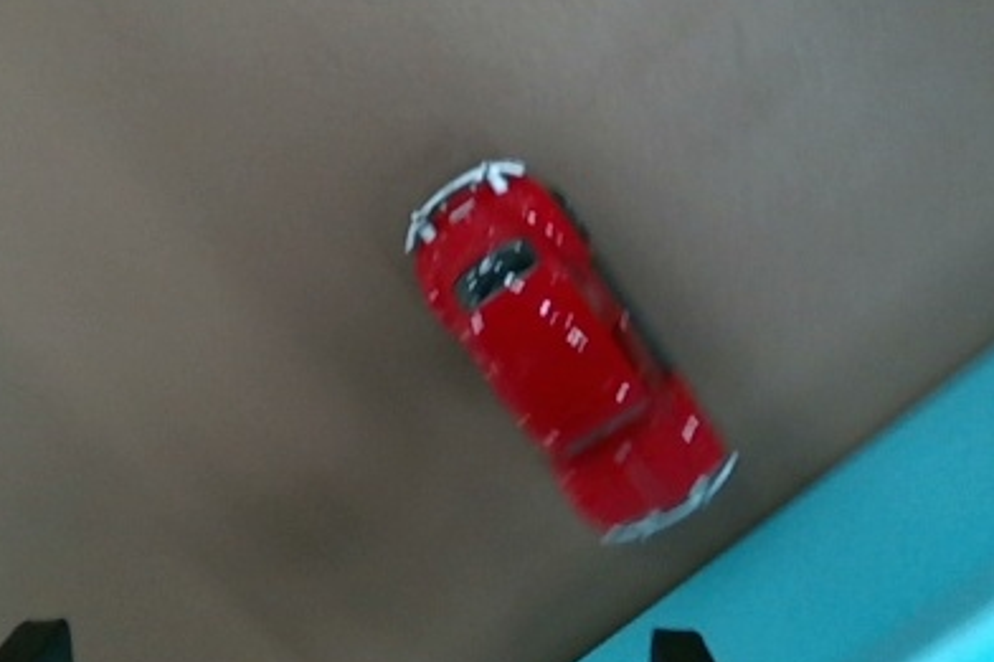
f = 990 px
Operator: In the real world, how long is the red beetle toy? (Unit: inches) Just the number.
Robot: 4.5
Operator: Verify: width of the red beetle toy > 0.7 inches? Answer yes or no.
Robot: yes
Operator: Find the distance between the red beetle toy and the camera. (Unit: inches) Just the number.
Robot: 10.2
